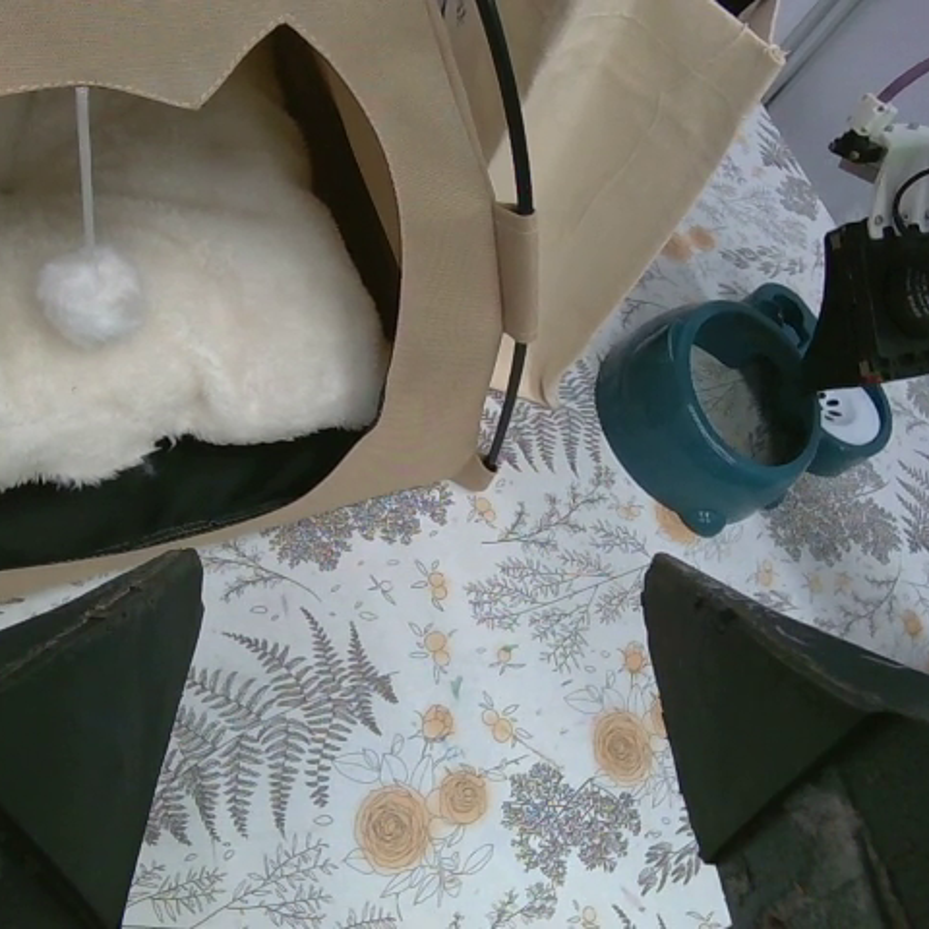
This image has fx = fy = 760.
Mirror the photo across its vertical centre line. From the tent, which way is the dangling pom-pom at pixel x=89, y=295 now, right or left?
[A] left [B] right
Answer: [B] right
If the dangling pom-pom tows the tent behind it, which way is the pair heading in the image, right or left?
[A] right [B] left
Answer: [B] left
